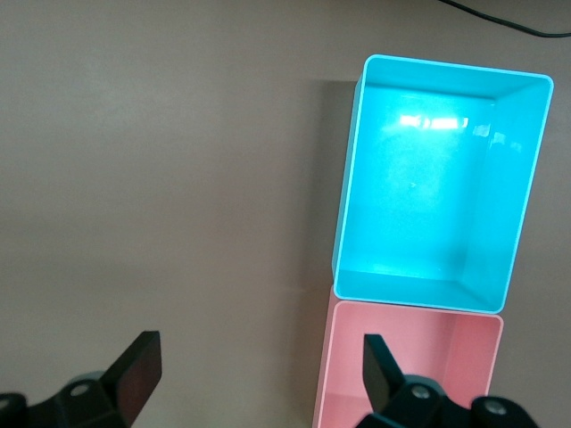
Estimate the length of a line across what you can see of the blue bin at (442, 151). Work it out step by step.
Real span: about 32.4 cm
Edge pixels: (424, 306), (457, 64)
Apparent span = sqrt((457 - 424)^2 + (306 - 64)^2) = 244 px
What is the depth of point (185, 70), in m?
0.519
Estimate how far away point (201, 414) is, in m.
0.620
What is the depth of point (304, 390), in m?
0.612
